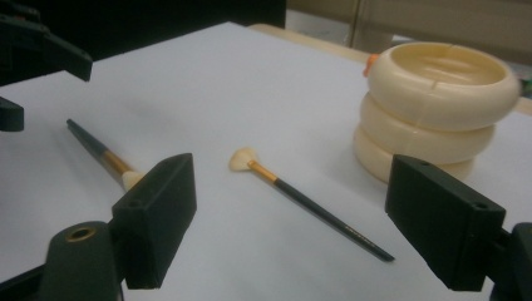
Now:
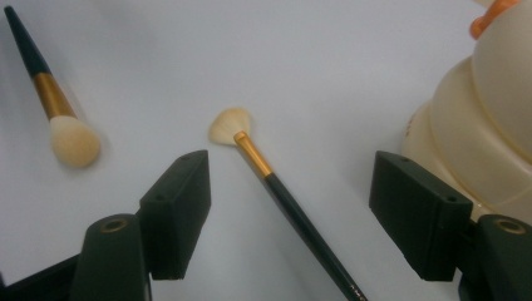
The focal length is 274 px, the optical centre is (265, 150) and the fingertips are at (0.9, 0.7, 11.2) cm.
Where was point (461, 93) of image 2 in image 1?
[370, 106]
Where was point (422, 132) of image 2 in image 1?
[362, 137]
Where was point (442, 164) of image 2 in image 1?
[380, 149]
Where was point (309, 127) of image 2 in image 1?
[294, 151]
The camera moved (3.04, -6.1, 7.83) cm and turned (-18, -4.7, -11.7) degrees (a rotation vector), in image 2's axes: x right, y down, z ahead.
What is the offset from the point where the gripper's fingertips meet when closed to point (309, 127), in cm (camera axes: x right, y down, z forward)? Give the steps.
Same point in image 1: (294, 151)
Lens distortion: small
With the camera's turn undone = (294, 151) rotated by (18, 4.7, 11.7) degrees = (327, 71)
Disparity in y = 71 - 127 = -56 px
Pixels from centre = 71 - 150 = -79 px
Depth = (focal length * move down - pixels from centre * move ahead) / disparity = (274 * (-6.1) - (-79) * 7.83) / (-56) = (-1671.4 - (-618.57)) / (-56) = -1052.83 / (-56) = 18.8 cm
Right of the camera = (x - centre x) * depth / focal length = (309 - 265) * 18.8 / 274 = 3.0 cm
Down from the camera = (y - centre y) * depth / focal length = (127 - 150) * 18.8 / 274 = -1.6 cm
From the fingertips = (right, down, depth) - fingertips = (3.0, -1.6, 18.8) - (0.9, 0.7, 11.2) = (2.1, -2.3, 7.6) cm
Would closing now pinch that exact spot? no
